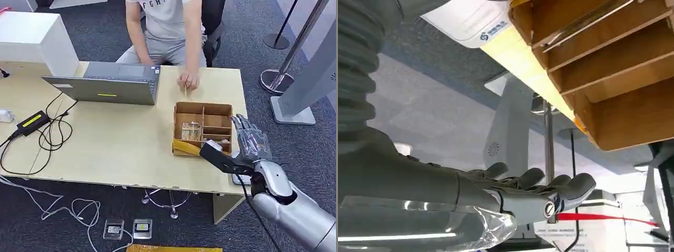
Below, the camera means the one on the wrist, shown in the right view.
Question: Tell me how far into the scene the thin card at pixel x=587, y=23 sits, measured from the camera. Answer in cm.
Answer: About 15.9 cm.

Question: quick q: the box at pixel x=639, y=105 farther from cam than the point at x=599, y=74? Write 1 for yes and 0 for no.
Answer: 1

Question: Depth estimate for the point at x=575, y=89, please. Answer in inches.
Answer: About 7.8 in.

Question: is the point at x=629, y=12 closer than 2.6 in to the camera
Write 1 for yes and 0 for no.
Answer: 0

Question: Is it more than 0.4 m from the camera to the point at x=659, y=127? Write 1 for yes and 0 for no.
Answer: 0

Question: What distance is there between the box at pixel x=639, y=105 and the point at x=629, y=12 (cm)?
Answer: About 10.1 cm.

